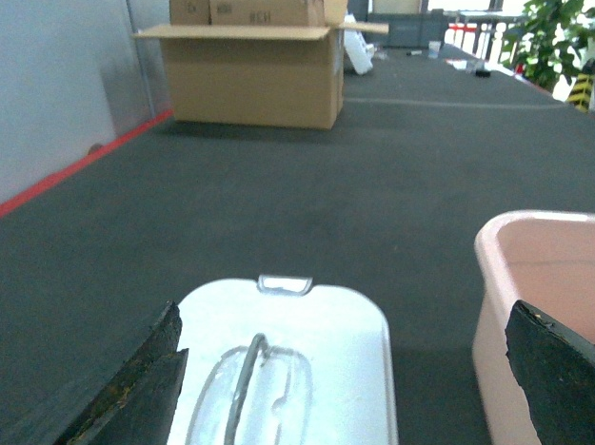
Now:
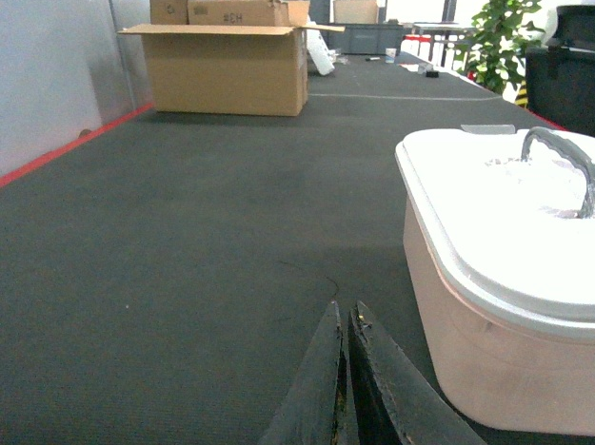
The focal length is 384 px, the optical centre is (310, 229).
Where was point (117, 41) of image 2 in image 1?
[134, 42]
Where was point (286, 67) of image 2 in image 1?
[319, 74]
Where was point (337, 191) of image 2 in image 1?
[378, 245]
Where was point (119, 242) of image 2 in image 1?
[102, 321]
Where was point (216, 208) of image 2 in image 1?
[227, 268]
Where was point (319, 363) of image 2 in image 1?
on the gripper
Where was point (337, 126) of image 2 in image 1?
[376, 145]
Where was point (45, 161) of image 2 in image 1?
[45, 186]
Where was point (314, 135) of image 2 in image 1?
[350, 157]
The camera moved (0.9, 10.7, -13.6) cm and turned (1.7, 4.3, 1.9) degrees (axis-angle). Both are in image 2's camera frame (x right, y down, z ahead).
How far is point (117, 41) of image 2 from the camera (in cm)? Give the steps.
In image 1: (134, 42)
Lens distortion: small
Without the rotation = (134, 42) rotated by (-1.7, -4.3, -1.9) degrees = (94, 56)
Disparity in x = 94 - 117 = -23 px
Pixels from centre = 94 - 310 = -216 px
Depth = (focal length · move right - pixels from centre · move ahead) / disparity = (384 · 0.9 - (-216) · (-13.6)) / (-23) = (345.6 - 2937.6) / (-23) = -2592 / (-23) = 112.7 cm
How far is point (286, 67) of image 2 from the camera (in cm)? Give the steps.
In image 1: (319, 74)
Lens distortion: small
Without the rotation = (319, 74) rotated by (-1.7, -4.3, -1.9) degrees = (285, 87)
Disparity in y = 87 - 67 = 20 px
Pixels from centre = 87 - 229 = -142 px
Depth = (focal length · move down - pixels from centre · move ahead) / disparity = (384 · 10.7 - (-142) · (-13.6)) / 20 = (4108.8 - 1931.2) / 20 = 2177.6 / 20 = 108.9 cm
